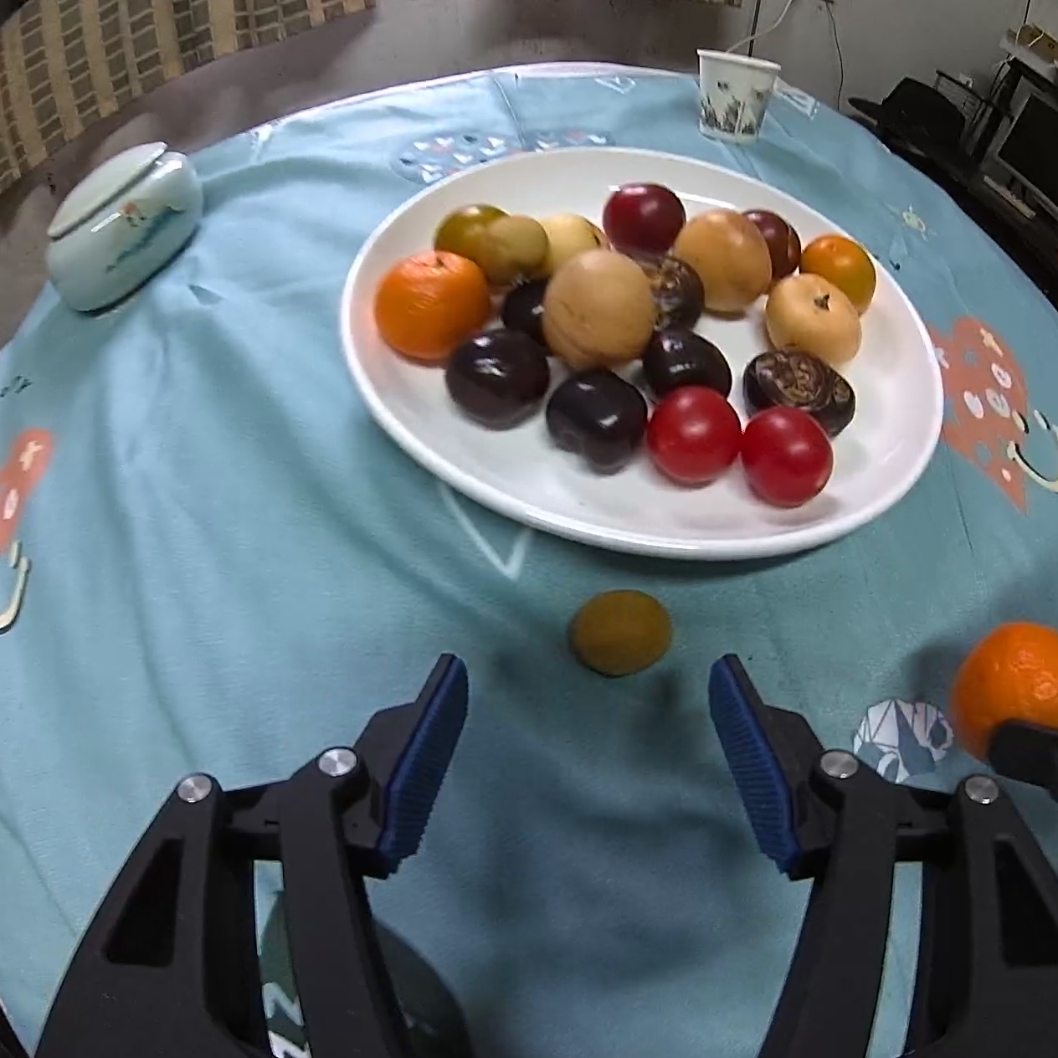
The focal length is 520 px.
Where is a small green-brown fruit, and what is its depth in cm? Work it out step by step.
Location: (621, 643)
Endpoints: (569, 642), (671, 623)
Apparent span = sqrt((671 - 569)^2 + (642 - 623)^2) = 104 px
Actual span: about 2.9 cm
Depth = focal length * actual span / apparent span = 520 * 2.9 / 104 = 14.5 cm
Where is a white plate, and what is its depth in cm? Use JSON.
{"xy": [504, 495], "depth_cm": 13.4}
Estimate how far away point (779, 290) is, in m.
0.188
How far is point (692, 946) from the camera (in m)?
0.112
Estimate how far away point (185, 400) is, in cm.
17.8
